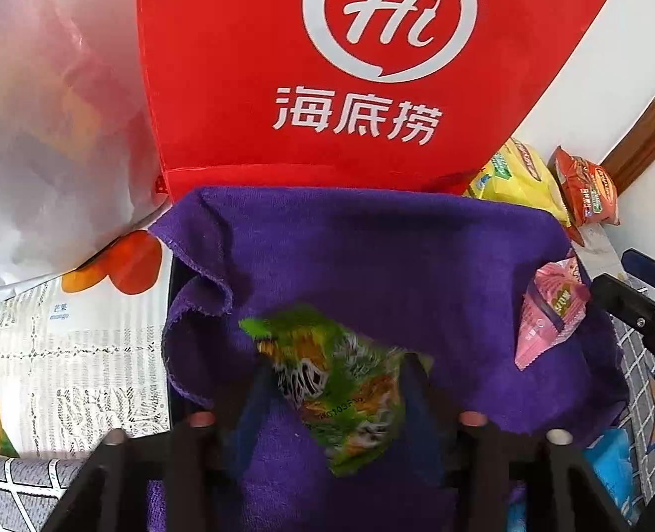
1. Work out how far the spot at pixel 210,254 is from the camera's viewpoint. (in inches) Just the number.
6.3
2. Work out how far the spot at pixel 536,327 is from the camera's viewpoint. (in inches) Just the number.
6.9
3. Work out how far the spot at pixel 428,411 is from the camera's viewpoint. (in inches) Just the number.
2.9
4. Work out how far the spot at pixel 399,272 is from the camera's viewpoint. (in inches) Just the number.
8.0
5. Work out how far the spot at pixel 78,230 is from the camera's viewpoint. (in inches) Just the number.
5.5
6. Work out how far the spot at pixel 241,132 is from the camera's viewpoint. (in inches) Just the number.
5.9
